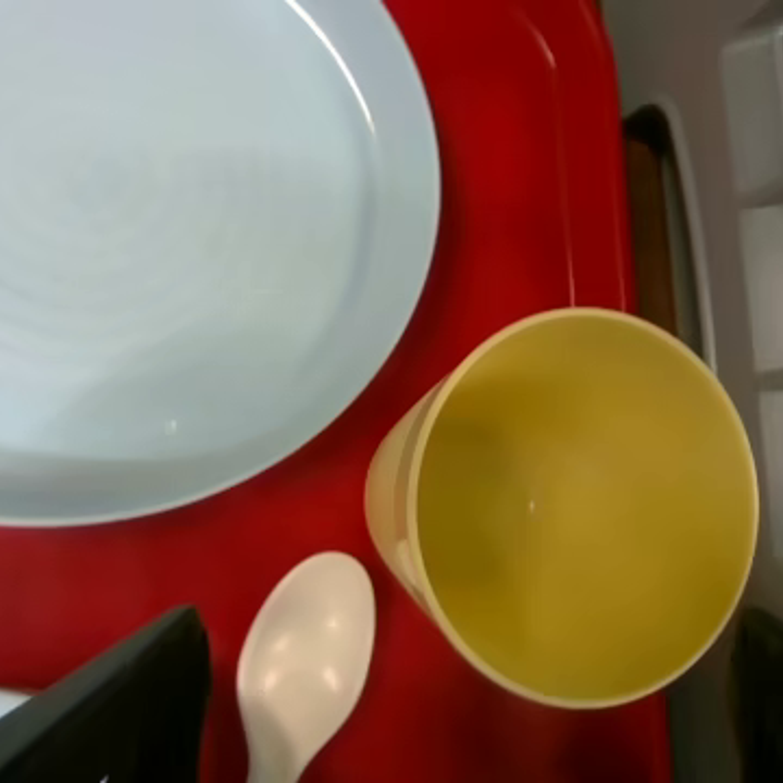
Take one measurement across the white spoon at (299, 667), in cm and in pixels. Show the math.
Actual size ≈ 3.3 cm
Endpoints: (240, 667), (368, 667)
Apparent size = 368 - 240 = 128 px
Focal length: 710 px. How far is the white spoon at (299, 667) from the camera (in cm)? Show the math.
Depth = focal length × actual size / apparent size = 710 × 3.3 / 128 = 18.3 cm
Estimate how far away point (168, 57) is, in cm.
19.6
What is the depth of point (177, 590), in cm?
18.2
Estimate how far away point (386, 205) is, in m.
0.21
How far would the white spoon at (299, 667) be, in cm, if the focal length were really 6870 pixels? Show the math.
Depth = focal length × actual size / apparent size = 6870 × 3.3 / 128 = 177.1 cm
